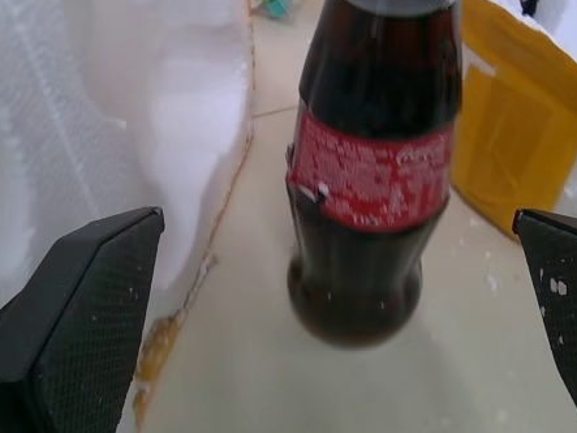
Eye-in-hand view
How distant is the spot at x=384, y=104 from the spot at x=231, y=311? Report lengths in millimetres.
121
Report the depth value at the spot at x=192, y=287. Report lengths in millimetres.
233
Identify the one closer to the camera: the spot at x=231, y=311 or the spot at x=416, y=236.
spot at x=416, y=236
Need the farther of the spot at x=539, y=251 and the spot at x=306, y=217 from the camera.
spot at x=306, y=217
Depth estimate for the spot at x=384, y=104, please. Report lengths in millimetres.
141
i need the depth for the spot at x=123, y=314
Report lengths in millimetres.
82
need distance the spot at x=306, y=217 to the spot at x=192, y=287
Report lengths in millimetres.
79
